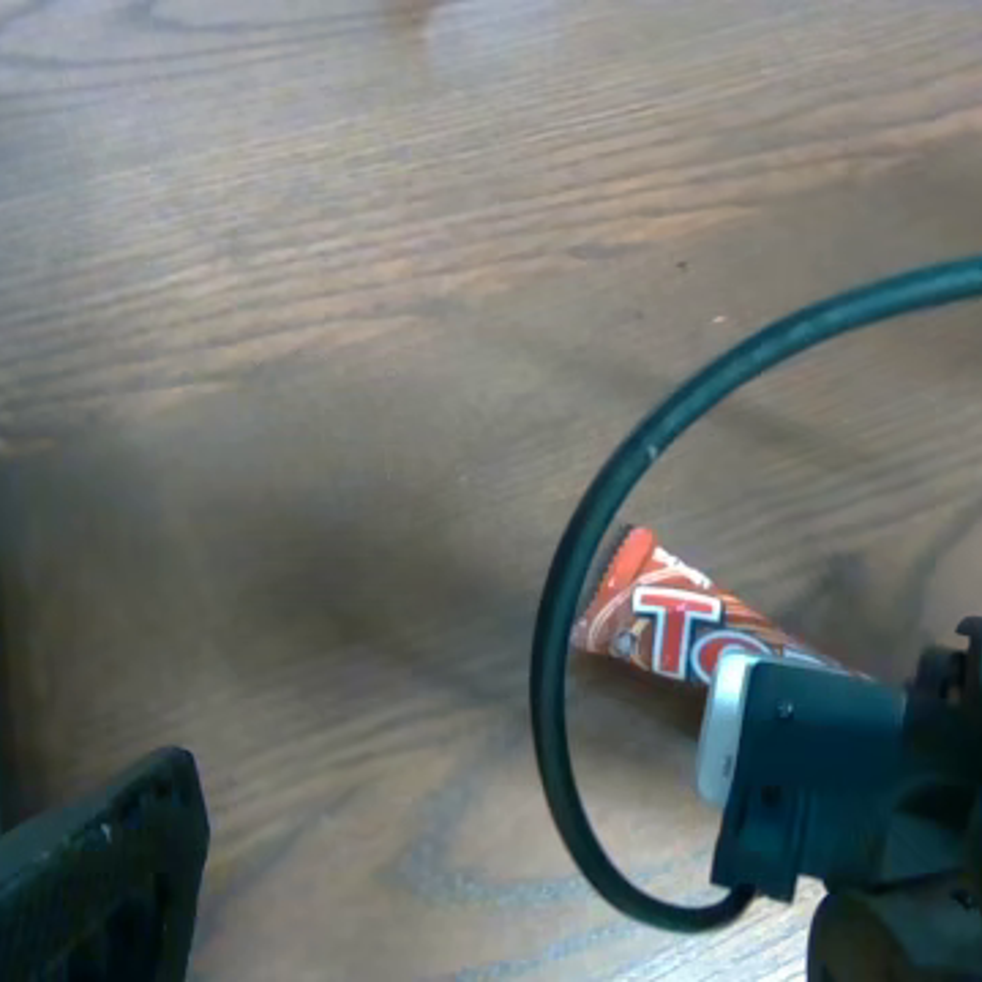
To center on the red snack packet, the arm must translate right.
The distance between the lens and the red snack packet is 0.323 meters.
